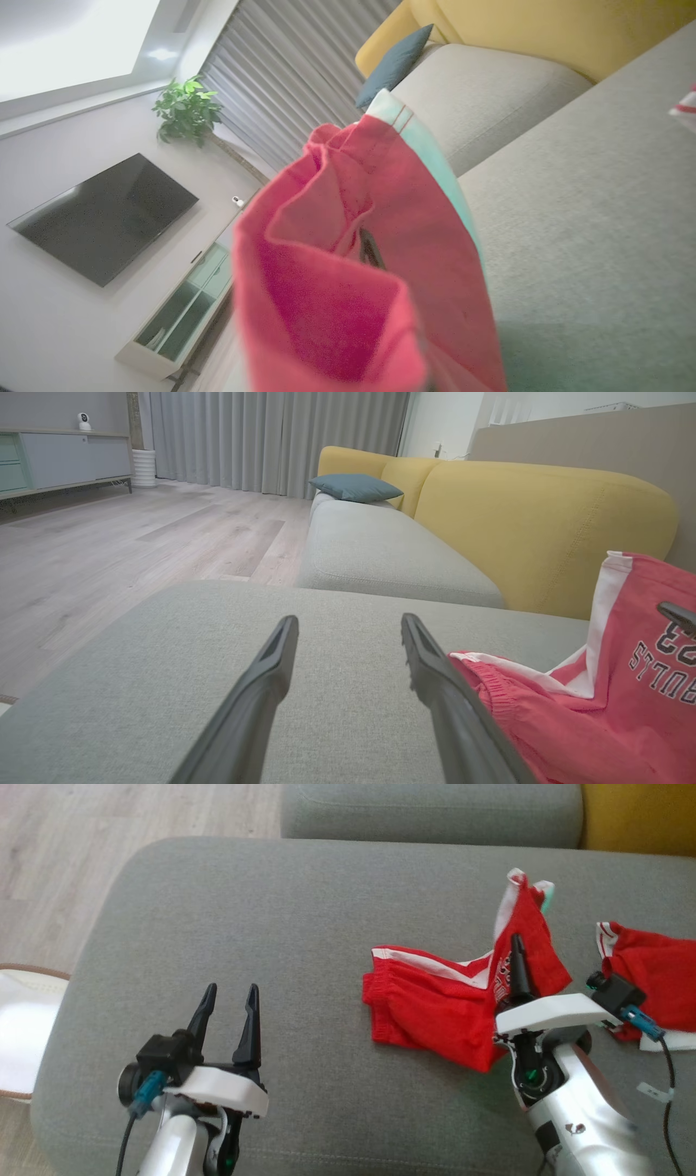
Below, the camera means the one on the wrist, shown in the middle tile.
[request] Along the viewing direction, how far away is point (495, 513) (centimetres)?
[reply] Somewhere near 87.6 centimetres.
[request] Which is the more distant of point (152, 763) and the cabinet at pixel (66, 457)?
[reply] The cabinet at pixel (66, 457) is further away.
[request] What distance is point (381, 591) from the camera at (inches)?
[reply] Roughly 26.1 inches from the viewpoint.
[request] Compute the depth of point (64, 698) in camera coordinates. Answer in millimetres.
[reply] The camera is 228 millimetres from point (64, 698).
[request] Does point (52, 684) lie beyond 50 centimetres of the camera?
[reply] No
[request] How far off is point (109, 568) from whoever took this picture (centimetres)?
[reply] About 114.4 centimetres.
